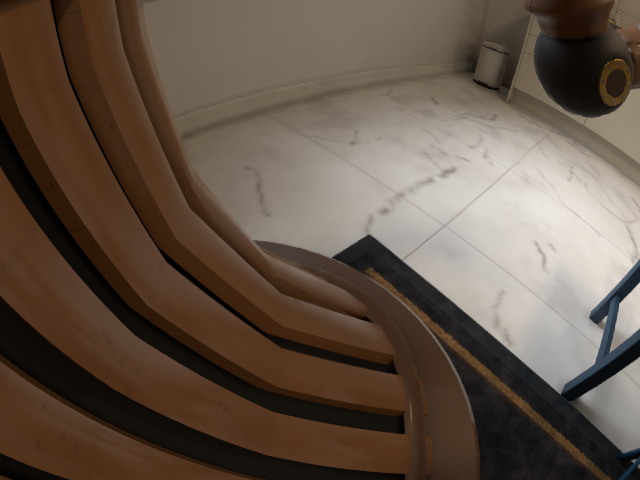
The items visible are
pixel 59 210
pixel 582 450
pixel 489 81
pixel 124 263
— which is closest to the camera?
pixel 59 210

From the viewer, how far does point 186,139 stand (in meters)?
1.26

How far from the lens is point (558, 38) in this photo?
18.9 cm

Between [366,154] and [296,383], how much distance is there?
1102mm

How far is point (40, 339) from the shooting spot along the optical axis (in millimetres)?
95

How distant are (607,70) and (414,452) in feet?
1.30

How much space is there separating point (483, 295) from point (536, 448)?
42.4 cm

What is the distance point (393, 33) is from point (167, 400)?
7.030ft

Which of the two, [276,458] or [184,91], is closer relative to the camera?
[276,458]

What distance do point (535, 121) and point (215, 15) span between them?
211.8 cm

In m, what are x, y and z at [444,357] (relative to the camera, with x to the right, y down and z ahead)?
(0.155, 0.146, 0.362)

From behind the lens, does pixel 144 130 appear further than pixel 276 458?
No

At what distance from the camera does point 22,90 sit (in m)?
0.07

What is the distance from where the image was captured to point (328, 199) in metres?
1.01

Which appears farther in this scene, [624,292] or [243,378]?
[624,292]

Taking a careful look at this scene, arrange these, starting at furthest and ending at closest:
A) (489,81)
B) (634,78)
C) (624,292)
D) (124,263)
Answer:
(489,81)
(624,292)
(634,78)
(124,263)

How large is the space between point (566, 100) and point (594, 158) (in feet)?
7.11

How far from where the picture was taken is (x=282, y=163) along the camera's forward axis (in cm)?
114.4

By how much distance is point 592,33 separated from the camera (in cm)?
15.9

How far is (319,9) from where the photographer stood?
4.238 feet

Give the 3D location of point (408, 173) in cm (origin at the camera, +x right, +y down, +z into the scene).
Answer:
(33.0, -24.8, 115.3)

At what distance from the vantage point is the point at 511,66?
2238 mm

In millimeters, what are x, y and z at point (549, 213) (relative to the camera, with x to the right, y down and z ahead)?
(923, -107, 1066)
